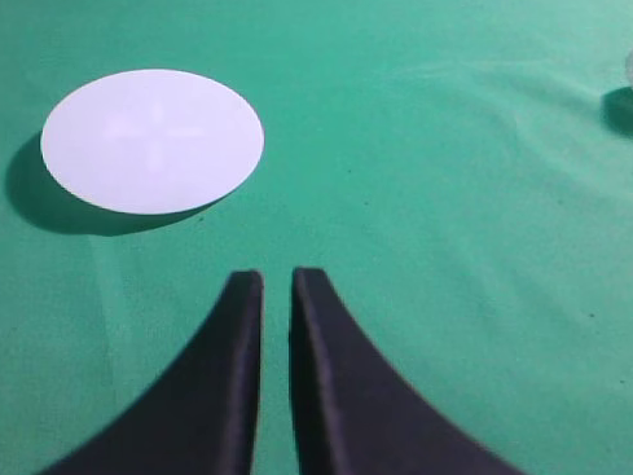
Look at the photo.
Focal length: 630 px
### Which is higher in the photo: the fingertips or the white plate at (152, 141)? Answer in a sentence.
In the photo, the white plate at (152, 141) appears higher than the fingertips.

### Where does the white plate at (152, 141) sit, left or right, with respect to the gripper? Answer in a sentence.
For the white plate, it's left.

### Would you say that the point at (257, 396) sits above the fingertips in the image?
No.

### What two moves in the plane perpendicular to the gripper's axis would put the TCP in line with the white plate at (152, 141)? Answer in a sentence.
You'd move 6.7 centimeters left and 4.8 centimeters down.

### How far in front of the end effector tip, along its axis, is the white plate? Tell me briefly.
22.4 centimeters more.

